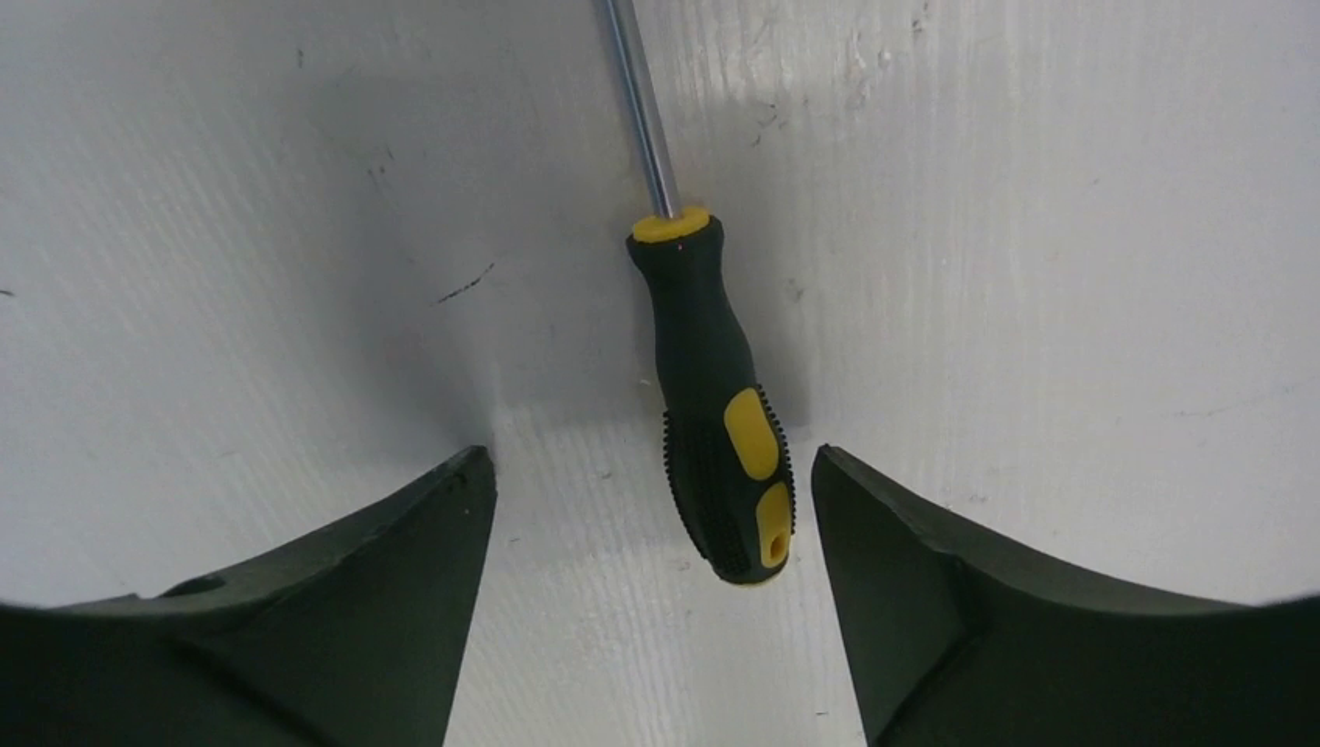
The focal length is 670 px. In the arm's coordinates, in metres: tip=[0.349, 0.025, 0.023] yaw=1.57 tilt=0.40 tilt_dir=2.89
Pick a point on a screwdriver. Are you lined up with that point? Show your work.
Screwdriver: pixel (726, 450)
Where the gripper would land: (654, 459)
Error right in the picture ≈ 0.013 m
Error up in the picture ≈ 0.012 m
Picture right, in the arm's axes = (cos(yaw), sin(yaw)) = (cos(1.57), sin(1.57)) = (0.001, 1.000)
Picture up, in the arm's axes = (-sin(yaw), cos(yaw)) = (-1.000, 0.001)
Move = error right * picture right + error up * picture up = 0.013 * (0.001, 1.000) + 0.012 * (-1.000, 0.001) = (-0.012, 0.013) m
Target = tip + move = (0.349, 0.025) + (-0.012, 0.013) = (0.337, 0.038) m
Length of the move = sqrt((-0.012)^2 + 0.013^2) = 0.018 m
Lined up (within 0.02 m)? 0.018 < 0.02, so yes
